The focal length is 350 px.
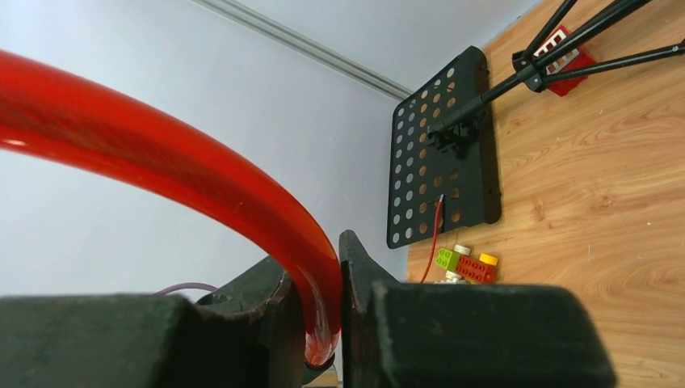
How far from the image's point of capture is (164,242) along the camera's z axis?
63.5 cm

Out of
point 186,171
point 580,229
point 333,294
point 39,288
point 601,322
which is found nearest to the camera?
point 186,171

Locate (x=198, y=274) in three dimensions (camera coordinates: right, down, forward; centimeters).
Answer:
(-26.3, 15.4, 64.5)

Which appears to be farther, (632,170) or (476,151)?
(476,151)

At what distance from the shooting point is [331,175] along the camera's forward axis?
32.57 inches

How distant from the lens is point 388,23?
2.577ft

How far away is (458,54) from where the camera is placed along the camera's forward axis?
0.830m

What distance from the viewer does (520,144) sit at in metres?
0.590

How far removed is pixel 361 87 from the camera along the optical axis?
0.941 m

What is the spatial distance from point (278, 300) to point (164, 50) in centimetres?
81.5

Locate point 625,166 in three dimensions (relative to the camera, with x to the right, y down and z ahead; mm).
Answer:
(358, -32, 429)

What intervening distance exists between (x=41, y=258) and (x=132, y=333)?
70.1 cm

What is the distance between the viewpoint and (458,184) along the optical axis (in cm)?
63.8

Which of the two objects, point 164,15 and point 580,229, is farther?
point 164,15

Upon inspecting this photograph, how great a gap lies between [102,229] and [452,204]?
0.621 meters

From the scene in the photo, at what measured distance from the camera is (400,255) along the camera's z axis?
80.7 centimetres

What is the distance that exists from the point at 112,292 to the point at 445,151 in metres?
0.659

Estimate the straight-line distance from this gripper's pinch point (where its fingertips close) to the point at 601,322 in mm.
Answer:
421

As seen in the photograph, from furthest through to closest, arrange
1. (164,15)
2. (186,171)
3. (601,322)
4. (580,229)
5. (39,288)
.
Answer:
(164,15)
(39,288)
(580,229)
(601,322)
(186,171)

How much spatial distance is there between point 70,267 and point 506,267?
70.4 cm

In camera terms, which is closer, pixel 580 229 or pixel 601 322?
pixel 601 322

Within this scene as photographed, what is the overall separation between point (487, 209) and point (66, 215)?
2.316 feet

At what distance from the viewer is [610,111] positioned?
469 mm

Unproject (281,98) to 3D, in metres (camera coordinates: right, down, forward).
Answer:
(-0.137, -0.223, 0.824)

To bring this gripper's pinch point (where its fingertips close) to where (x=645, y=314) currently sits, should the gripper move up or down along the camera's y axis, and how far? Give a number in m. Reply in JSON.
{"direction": "down", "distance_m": 0.113}

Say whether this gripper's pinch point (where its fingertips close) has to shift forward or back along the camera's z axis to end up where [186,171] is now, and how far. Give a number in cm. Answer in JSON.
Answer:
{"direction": "back", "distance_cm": 8.9}

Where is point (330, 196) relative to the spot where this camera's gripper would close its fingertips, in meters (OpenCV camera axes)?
(-0.013, -0.009, 0.661)
